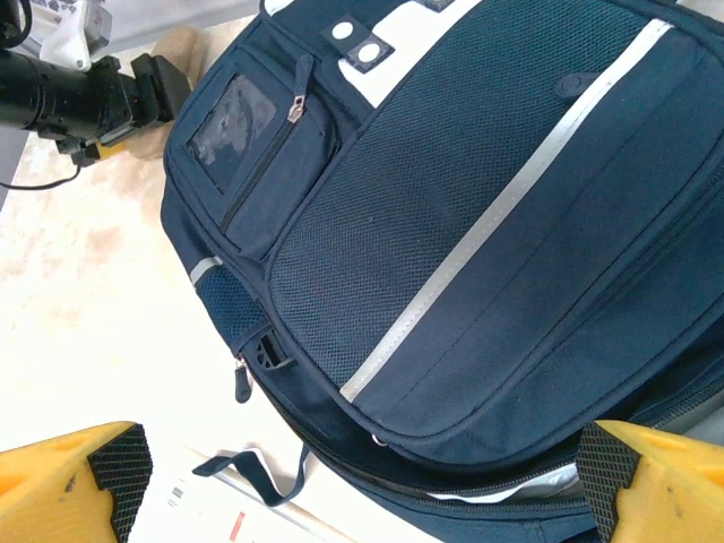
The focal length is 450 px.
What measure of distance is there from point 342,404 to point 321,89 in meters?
0.204

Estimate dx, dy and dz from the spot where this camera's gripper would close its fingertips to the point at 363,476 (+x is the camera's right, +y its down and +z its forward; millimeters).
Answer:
(0, 77, 156)

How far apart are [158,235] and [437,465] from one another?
357mm

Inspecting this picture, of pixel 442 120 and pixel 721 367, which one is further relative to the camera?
pixel 442 120

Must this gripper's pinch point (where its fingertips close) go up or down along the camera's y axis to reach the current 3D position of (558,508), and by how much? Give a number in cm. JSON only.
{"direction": "down", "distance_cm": 6.9}

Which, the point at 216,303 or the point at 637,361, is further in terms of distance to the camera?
the point at 216,303

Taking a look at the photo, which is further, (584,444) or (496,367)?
(496,367)

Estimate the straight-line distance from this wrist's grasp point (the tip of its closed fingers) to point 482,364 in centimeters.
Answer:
12.3

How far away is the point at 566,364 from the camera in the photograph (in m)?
0.196

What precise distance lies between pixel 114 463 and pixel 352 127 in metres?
0.240

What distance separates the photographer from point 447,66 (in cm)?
24.6

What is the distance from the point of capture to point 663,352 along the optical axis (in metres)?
0.179

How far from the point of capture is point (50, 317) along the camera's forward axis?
0.480m

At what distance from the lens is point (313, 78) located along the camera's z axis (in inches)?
11.90

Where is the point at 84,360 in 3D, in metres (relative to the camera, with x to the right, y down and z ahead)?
(-0.277, 0.084, 0.440)

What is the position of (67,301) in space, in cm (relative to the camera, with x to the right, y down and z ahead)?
(-31.9, 2.7, 47.7)

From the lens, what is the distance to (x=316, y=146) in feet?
0.934

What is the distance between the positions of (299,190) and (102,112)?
8.63 inches

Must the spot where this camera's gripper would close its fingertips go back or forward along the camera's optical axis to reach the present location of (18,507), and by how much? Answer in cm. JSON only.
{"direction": "back", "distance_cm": 3.3}

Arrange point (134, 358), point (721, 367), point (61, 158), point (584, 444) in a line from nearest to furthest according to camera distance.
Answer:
point (584, 444) → point (721, 367) → point (134, 358) → point (61, 158)

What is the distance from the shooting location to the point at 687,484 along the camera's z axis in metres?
0.065

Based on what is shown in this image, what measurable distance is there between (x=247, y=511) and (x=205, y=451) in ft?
0.197

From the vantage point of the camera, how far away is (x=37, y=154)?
590 millimetres

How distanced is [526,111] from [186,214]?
0.936ft

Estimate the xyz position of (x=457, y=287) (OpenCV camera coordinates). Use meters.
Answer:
(0.046, 0.006, 0.214)

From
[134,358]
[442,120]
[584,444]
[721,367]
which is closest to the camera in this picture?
[584,444]

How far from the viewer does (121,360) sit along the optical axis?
16.55 inches
